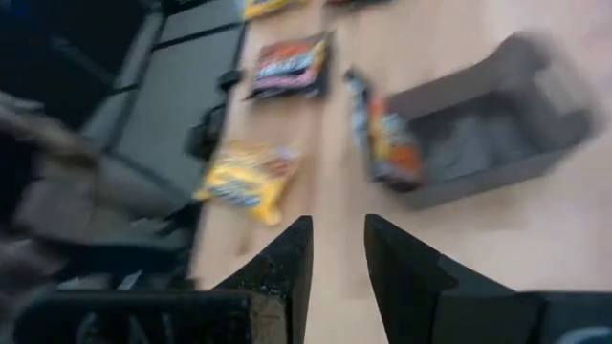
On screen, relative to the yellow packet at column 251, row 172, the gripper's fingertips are lower.
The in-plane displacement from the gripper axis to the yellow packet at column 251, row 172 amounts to 9 centimeters to the left and 10 centimeters down.
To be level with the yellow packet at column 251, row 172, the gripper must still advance 31 centimeters.
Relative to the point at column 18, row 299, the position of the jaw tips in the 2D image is higher.
